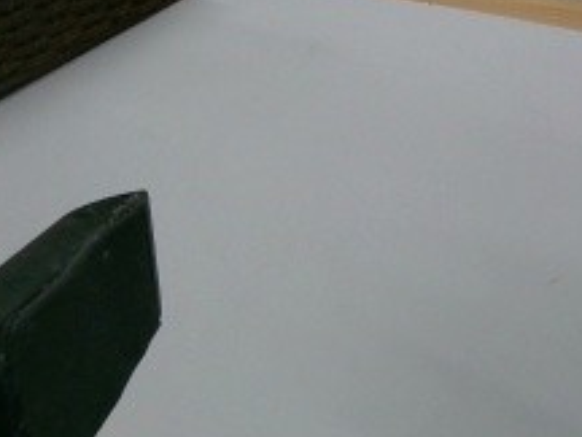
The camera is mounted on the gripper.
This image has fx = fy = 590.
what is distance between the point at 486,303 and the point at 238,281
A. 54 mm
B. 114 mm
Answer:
B.
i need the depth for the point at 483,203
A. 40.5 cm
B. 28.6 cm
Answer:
B.
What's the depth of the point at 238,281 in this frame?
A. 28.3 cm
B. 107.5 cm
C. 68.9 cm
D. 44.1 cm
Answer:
A.
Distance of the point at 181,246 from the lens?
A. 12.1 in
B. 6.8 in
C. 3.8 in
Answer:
A.
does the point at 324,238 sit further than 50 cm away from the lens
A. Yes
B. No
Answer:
B.
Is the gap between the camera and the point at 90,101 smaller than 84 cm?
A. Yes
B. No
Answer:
A.
